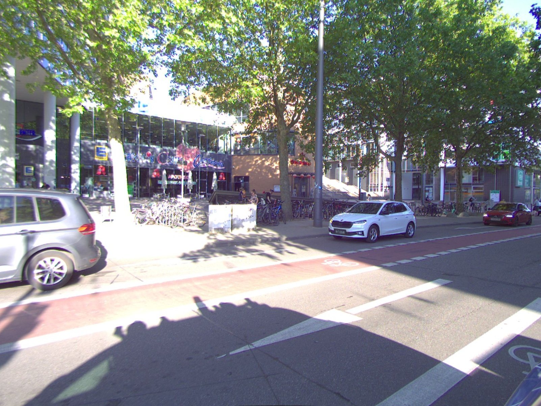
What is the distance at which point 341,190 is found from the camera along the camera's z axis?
65.2 m

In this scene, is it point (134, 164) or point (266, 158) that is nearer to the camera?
point (134, 164)

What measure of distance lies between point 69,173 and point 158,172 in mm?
9304

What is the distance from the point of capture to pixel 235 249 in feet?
31.8

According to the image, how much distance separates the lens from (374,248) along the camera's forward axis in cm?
1001

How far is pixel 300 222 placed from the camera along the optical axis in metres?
16.8

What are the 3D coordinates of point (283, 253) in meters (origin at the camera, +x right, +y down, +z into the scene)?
(0.37, 1.30, 9.04)

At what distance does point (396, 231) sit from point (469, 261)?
4618mm

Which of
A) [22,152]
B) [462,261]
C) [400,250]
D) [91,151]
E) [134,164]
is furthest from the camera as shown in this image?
[134,164]

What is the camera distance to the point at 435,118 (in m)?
23.0

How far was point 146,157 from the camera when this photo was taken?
132 feet

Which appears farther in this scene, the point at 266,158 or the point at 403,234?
the point at 266,158

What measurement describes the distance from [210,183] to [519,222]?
113 feet

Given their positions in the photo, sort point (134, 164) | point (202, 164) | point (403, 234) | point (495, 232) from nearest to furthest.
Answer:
point (403, 234) → point (495, 232) → point (134, 164) → point (202, 164)

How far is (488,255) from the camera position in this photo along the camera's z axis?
28.8 ft

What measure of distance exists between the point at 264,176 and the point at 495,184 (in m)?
37.8

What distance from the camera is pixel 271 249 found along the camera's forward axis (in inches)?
385

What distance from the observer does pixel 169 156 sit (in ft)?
137

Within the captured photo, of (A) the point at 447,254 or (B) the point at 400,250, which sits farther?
(B) the point at 400,250

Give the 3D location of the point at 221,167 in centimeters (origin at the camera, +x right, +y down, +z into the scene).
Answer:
(-671, -472, 4609)

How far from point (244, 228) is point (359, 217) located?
174 inches

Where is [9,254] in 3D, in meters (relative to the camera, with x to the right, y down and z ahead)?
(-4.02, 0.76, 5.25)

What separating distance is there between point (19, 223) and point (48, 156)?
2664 cm
